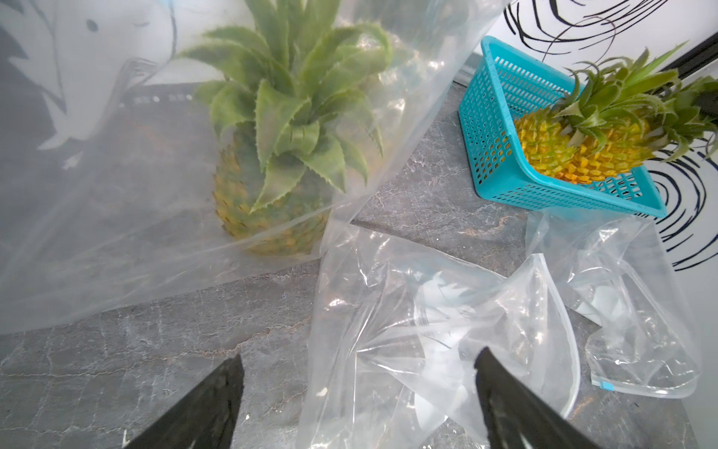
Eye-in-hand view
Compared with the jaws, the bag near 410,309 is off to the right.
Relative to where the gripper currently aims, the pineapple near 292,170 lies three centimetres left and six centimetres up.
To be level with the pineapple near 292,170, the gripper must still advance six centimetres.
